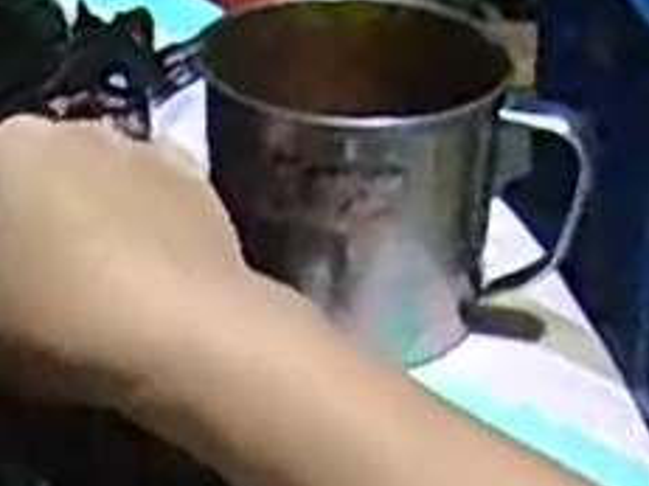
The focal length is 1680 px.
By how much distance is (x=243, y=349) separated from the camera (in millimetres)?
371

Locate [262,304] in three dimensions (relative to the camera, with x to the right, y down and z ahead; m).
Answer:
(-0.014, 0.014, 0.386)

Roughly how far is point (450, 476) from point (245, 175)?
0.164 m

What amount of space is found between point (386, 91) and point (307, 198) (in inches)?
2.34

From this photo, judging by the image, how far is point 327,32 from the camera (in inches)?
20.74

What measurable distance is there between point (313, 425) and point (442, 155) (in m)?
0.161

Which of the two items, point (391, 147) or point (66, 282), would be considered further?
point (391, 147)

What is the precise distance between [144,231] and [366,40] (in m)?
0.148

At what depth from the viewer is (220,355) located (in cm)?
37.0

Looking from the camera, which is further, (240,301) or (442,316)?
(442,316)

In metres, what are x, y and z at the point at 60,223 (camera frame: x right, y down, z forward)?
(-0.062, -0.005, 0.399)

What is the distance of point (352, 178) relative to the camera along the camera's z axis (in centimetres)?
47.5

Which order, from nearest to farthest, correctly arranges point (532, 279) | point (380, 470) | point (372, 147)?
point (380, 470), point (372, 147), point (532, 279)

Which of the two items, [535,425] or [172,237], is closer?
[172,237]

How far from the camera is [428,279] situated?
0.518 meters

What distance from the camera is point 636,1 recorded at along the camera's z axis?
4.208ft

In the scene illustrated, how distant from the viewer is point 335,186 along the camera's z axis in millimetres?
475

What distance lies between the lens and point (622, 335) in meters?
1.650

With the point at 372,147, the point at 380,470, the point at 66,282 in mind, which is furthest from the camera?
the point at 372,147

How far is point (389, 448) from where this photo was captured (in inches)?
14.04

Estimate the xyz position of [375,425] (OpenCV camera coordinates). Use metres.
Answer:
(0.011, 0.039, 0.360)

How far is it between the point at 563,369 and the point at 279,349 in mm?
175

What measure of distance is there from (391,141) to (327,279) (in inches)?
2.00
